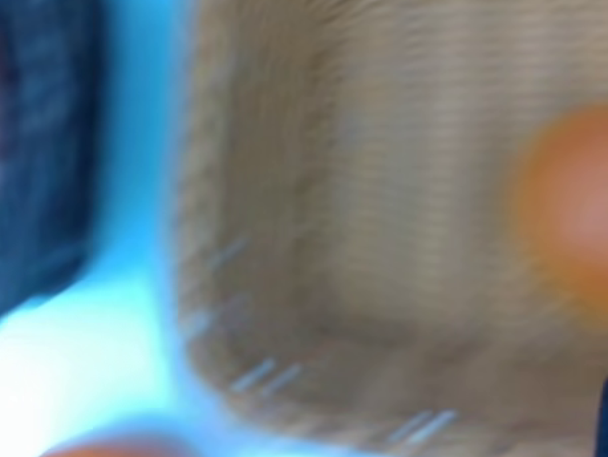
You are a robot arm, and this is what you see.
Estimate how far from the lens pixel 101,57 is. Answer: 12.6 inches
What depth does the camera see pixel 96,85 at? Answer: 12.4 inches
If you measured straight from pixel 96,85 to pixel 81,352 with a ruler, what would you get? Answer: 4.2 inches
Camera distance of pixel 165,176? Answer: 12.2 inches
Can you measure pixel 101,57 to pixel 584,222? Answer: 7.6 inches
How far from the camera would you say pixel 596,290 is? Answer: 10.7 inches
